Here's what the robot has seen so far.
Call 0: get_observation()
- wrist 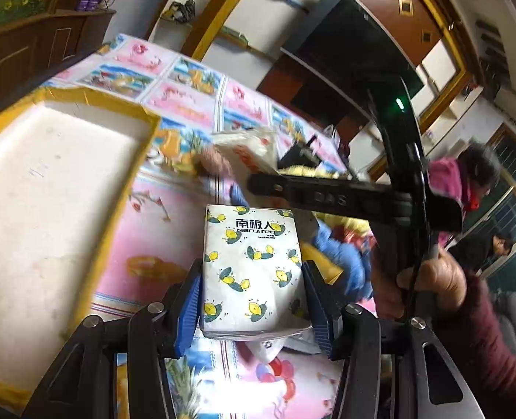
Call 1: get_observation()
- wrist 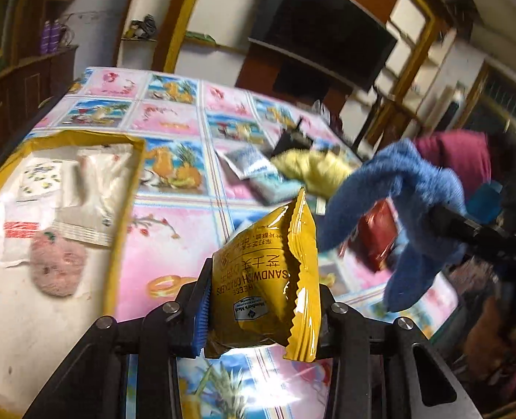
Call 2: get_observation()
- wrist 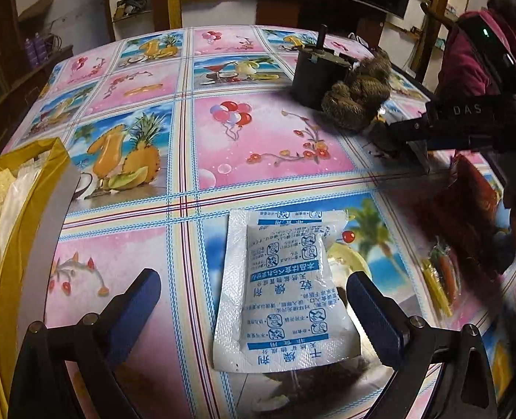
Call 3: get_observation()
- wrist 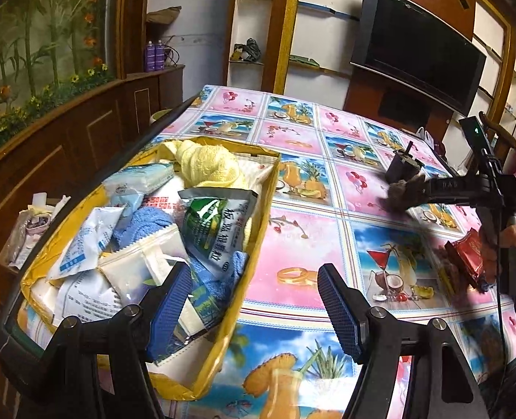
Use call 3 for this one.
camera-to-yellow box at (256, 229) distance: 19.0 centimetres
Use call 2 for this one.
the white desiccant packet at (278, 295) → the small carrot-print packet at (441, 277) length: 11.7 centimetres
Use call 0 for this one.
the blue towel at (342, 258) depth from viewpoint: 24.6 centimetres
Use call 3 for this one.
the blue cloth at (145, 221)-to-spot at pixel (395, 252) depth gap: 8.3 centimetres
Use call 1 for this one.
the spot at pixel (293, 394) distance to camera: 13.6 centimetres
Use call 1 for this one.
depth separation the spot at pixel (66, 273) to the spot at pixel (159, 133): 21.5 centimetres
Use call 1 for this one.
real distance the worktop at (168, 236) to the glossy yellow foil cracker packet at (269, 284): 16.3 centimetres
